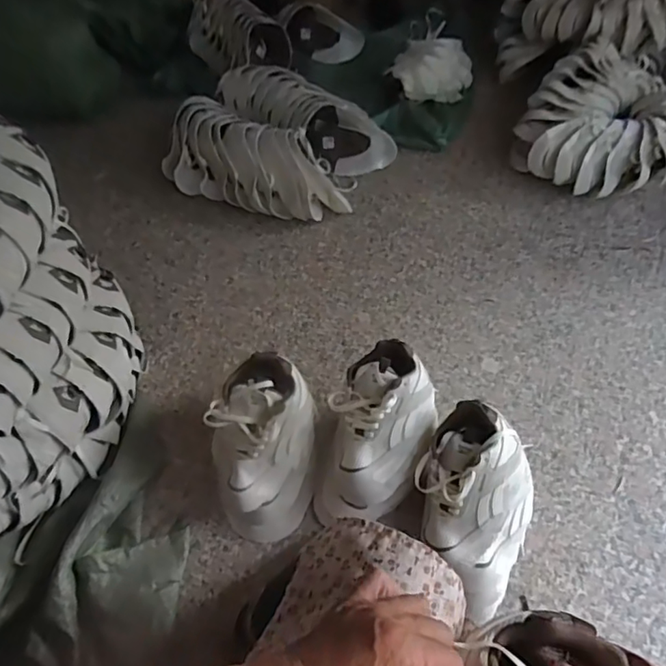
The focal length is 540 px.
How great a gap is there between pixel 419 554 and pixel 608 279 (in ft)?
3.10

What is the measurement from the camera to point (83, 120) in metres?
1.42

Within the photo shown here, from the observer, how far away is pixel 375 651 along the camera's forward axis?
11.38 inches

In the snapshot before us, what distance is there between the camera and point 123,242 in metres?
1.20

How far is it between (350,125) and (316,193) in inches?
8.44

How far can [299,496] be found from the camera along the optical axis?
0.84m

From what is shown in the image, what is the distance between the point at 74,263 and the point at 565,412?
82.4cm

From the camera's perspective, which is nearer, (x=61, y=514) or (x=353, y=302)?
(x=61, y=514)

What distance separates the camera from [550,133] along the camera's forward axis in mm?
1248

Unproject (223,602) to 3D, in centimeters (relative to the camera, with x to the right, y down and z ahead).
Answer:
(-15.9, 39.3, 78.5)

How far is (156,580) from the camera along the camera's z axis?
77.4 cm

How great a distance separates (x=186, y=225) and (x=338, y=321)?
444 mm

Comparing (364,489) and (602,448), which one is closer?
(364,489)

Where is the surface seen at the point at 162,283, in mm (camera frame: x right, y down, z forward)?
(-357, -104, 1126)

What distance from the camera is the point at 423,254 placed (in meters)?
1.17

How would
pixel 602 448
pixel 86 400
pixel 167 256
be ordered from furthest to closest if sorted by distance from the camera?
pixel 167 256 → pixel 602 448 → pixel 86 400

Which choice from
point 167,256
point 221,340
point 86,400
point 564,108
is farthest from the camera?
point 564,108

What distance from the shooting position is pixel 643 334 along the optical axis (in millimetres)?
1049

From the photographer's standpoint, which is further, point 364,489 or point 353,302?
point 353,302

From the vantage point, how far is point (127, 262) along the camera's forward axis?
3.807ft

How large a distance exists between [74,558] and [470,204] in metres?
1.06

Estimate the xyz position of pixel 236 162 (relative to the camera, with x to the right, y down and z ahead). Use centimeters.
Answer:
(-21.5, -38.1, 120.0)

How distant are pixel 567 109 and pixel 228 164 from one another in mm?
819
